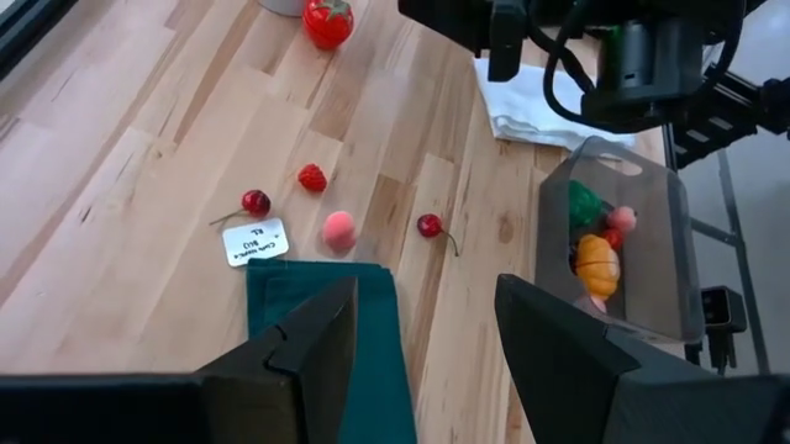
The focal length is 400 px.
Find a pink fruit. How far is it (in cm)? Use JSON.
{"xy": [337, 228], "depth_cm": 34.8}
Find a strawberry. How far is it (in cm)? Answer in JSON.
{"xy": [312, 179], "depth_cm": 36.8}
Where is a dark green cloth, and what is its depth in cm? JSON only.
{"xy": [380, 339], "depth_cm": 34.1}
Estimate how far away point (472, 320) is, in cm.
38.8
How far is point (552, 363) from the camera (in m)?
0.076
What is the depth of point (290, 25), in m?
0.449
